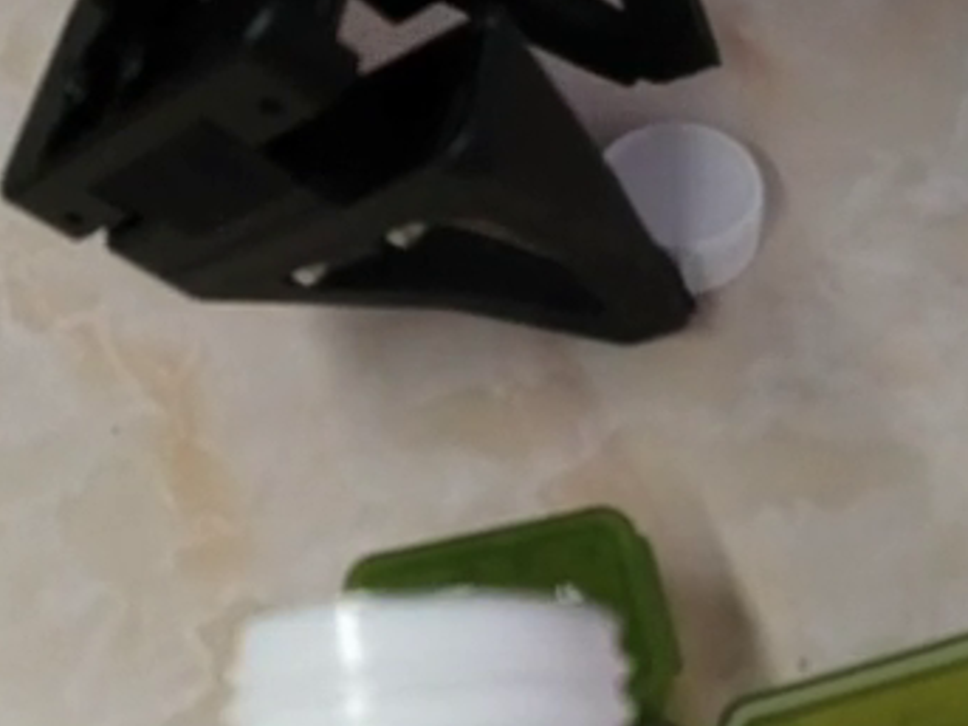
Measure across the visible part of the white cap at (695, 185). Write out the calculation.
Real size: about 3.0 cm
Edges: (656, 125), (748, 264)
Size in the image = sqrt((748 - 656)^2 + (264 - 125)^2) = 167 px
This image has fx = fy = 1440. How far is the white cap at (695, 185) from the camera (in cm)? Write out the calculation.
Distance = focal length * real size / size in the image = 1440 * 3.0 / 167 = 25.9 cm
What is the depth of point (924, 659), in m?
0.172
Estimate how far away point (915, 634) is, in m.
0.198
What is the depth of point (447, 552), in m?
0.188
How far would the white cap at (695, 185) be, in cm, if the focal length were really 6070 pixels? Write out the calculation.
Distance = focal length * real size / size in the image = 6070 * 3.0 / 167 = 109.0 cm
